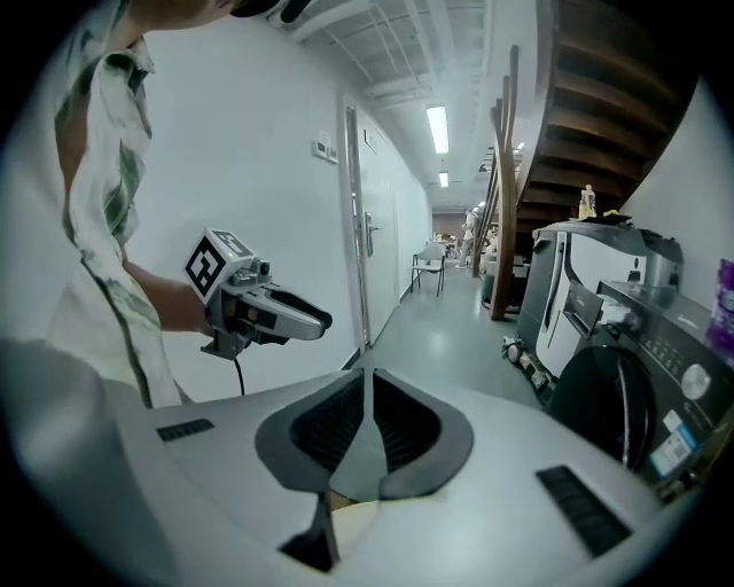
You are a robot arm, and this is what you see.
The real-world distance between the spot at pixel [349, 366] and the spot at pixel [454, 200] is approximately 14.7 feet.
The distance between the lens and the spot at pixel [349, 366] is 4.5 feet.
Taking depth into account, the spot at pixel [469, 233] and the spot at pixel [421, 142] are 7.5 feet apart.
In camera coordinates, the spot at pixel [440, 205] has a depth of 13.3 feet.
Of the spot at pixel [423, 322] and the spot at pixel [469, 233], the camera is closer to the spot at pixel [423, 322].
Out of the spot at pixel [454, 200] and the spot at pixel [421, 142], closest to the camera is the spot at pixel [421, 142].
The spot at pixel [414, 322] sits 6.6 feet from the camera.
A string stretched from the spot at pixel [423, 322] to the spot at pixel [440, 205] would measure 11.4 feet.
